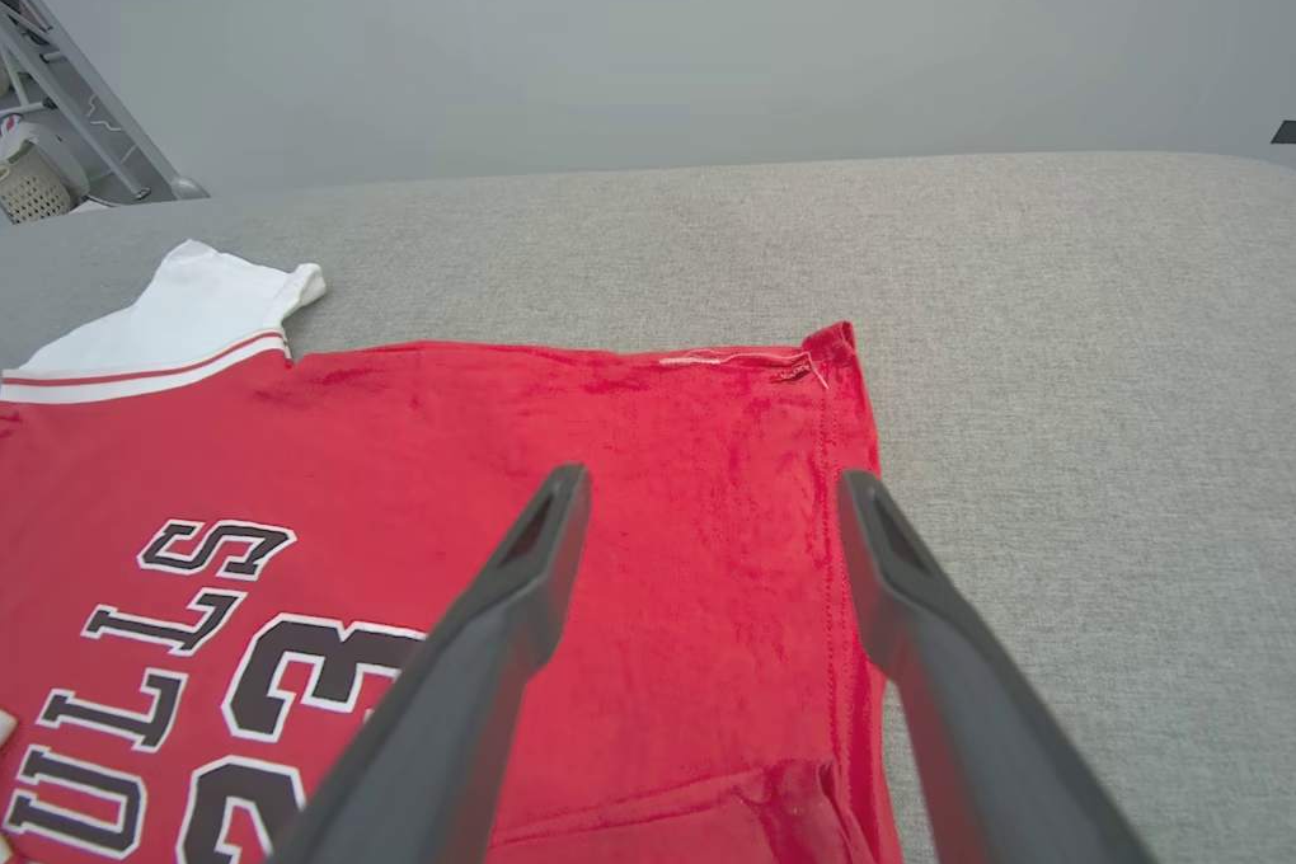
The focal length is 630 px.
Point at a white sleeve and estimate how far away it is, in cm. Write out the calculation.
Location: (217, 297)
Edge pixels: (28, 361), (273, 269)
Apparent size = √((273 - 28)² + (361 - 269)²) = 262 px
Real size ≈ 14.0 cm
Distance from the camera = focal length · real size / apparent size = 630 · 14.0 / 262 = 33.7 cm
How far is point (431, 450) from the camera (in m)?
0.248
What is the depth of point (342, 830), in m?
0.053
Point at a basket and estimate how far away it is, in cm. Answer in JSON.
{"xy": [32, 192], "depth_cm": 106.2}
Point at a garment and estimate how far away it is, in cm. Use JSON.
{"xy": [212, 522], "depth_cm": 24.1}
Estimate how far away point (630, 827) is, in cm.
16.9
